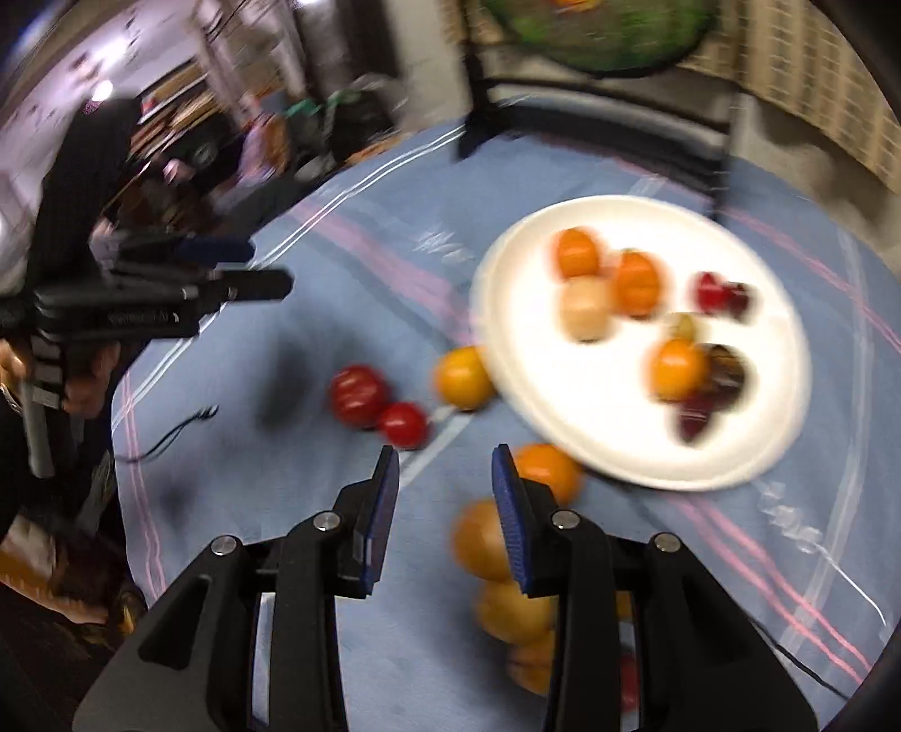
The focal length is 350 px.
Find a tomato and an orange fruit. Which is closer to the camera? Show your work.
Tomato: at (401, 423), depth ≈ 20.3 cm
Orange fruit: at (542, 463), depth ≈ 16.6 cm
Depths: 16.6 < 20.3
Closer to the camera: orange fruit
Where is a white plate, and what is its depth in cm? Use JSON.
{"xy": [583, 394], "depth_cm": 20.5}
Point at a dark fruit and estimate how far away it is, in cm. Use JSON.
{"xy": [711, 293], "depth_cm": 19.7}
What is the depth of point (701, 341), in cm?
20.2
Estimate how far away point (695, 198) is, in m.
0.296
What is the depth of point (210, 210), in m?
2.634
